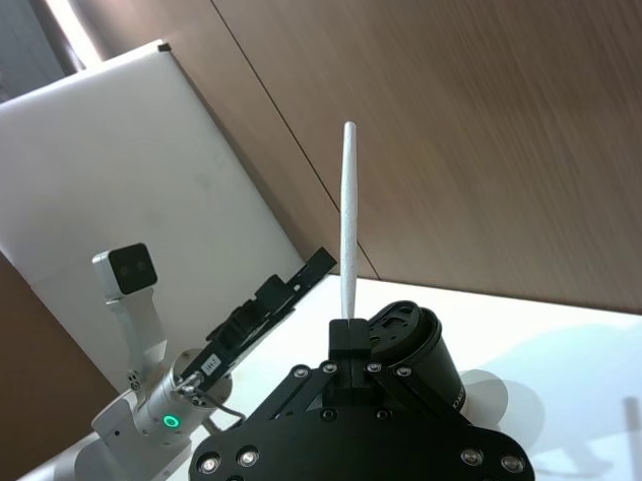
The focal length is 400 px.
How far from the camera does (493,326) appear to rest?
47.0cm

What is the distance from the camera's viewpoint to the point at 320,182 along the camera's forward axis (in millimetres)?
708

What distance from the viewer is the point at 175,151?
2.833 ft

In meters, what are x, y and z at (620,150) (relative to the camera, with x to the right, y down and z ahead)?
(0.225, -0.068, 0.296)

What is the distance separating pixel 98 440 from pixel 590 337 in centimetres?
46.2

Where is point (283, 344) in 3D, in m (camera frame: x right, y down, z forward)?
(-0.067, 0.188, 0.721)

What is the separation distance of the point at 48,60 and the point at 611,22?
82.71 inches

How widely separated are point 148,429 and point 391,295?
17.33 inches

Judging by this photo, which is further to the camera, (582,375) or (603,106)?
(582,375)

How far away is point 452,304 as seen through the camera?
1.831 ft

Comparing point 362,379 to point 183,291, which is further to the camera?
point 183,291

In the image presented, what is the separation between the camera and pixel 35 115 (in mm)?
739

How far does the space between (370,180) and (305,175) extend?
180mm

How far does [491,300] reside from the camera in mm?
515

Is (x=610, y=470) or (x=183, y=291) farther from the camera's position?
(x=183, y=291)

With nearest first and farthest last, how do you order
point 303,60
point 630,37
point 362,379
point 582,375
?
point 362,379
point 630,37
point 582,375
point 303,60

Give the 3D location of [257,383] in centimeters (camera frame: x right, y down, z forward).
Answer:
(-10.5, 23.6, 65.8)

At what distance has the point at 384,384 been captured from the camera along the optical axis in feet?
0.471

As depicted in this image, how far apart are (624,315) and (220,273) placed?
2.440 ft

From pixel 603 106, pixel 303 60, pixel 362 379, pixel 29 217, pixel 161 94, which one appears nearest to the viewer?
pixel 362 379

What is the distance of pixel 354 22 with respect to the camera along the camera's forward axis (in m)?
0.430

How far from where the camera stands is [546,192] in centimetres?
36.8

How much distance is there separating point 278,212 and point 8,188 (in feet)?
1.715
